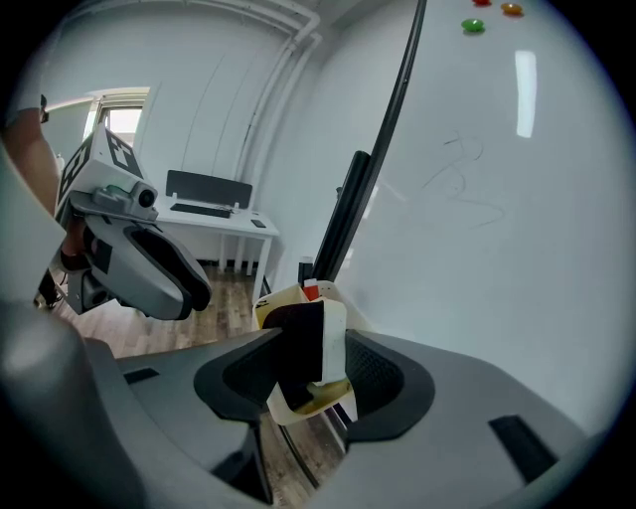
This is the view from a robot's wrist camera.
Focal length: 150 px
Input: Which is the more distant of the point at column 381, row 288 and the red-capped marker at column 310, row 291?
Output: the red-capped marker at column 310, row 291
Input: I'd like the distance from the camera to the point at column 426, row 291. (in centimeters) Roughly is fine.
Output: 10 centimeters
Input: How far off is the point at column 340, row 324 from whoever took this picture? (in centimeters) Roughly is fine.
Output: 10 centimeters
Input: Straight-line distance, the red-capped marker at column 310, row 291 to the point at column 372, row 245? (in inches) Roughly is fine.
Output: 3 inches
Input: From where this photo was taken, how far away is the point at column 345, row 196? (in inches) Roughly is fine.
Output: 7 inches
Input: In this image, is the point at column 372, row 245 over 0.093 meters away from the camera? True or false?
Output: true
